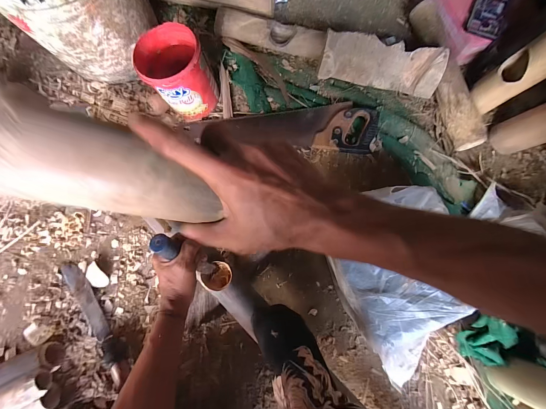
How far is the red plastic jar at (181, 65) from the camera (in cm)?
60.3
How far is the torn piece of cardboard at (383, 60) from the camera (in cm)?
62.1
